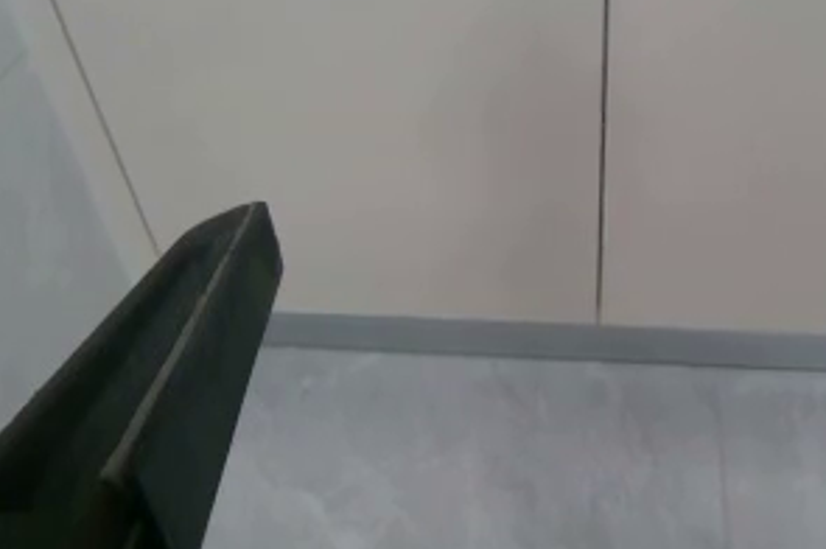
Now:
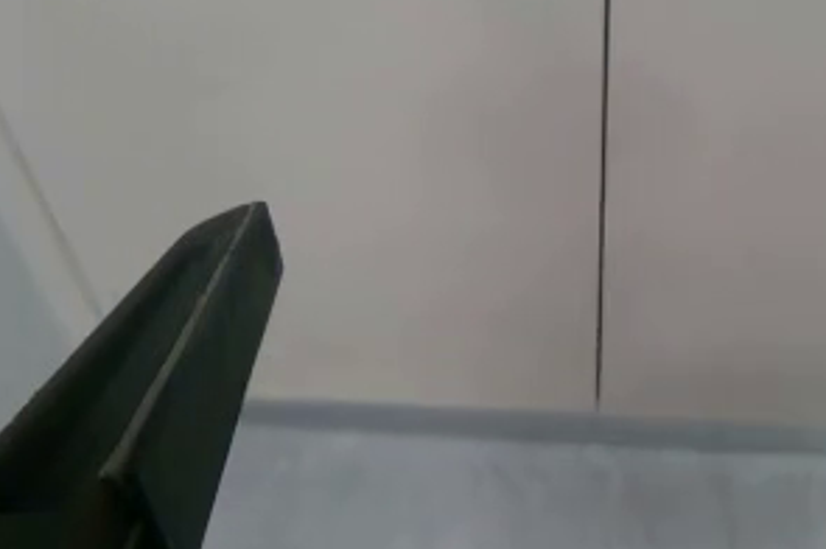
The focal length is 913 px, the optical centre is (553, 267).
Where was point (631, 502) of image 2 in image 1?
[627, 412]
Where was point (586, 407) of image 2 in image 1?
[587, 317]
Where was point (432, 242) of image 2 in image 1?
[450, 155]
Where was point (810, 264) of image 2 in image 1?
[787, 174]
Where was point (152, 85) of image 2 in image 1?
[206, 6]
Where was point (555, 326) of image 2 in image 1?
[559, 236]
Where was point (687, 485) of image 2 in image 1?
[678, 397]
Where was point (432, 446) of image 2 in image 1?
[444, 365]
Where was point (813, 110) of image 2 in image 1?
[787, 26]
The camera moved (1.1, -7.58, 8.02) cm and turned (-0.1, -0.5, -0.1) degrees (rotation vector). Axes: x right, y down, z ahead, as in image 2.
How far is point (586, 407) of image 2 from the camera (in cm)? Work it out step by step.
Same point in image 1: (587, 317)
Lens distortion: small
With the camera's turn undone = (587, 317) rotated by (0.1, 0.5, 0.1) degrees = (595, 315)
Disparity in y = 315 - 407 = -92 px
Pixels from centre = 315 - 267 = 48 px
Depth = (focal length · move down - pixels from centre · move ahead) / disparity = (913 · (-7.58) - 48 · 8.02) / (-92) = (-6920.54 - 384.96) / (-92) = -7305.5 / (-92) = 79.4 cm
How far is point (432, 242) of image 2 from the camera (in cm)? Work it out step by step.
Same point in image 1: (450, 155)
Lens distortion: small
With the camera's turn undone = (450, 155) rotated by (0.1, 0.5, 0.1) degrees = (458, 153)
Disparity in y = 153 - 242 = -89 px
Pixels from centre = 153 - 267 = -114 px
Depth = (focal length · move down - pixels from centre · move ahead) / disparity = (913 · (-7.58) - (-114) · 8.02) / (-89) = (-6920.54 - (-914.28)) / (-89) = -6006.26 / (-89) = 67.5 cm
